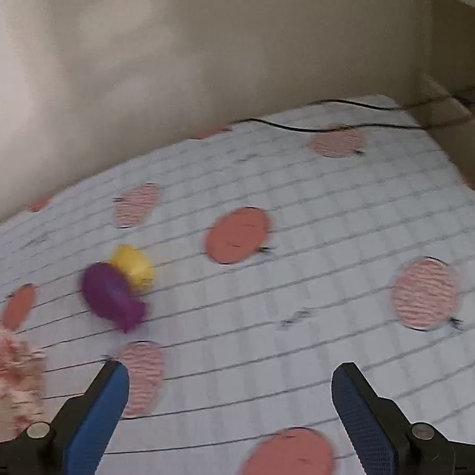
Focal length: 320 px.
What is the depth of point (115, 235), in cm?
35.7
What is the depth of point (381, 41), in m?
0.351
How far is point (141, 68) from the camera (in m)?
0.370
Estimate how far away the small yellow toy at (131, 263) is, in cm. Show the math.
Actual size ≈ 4.7 cm
Edge pixels: (116, 248), (152, 285)
Size in pixels = sqrt((152 - 116)^2 + (285 - 248)^2) = 52 px
Depth = focal length * actual size / size in pixels = 320 * 4.7 / 52 = 28.9 cm
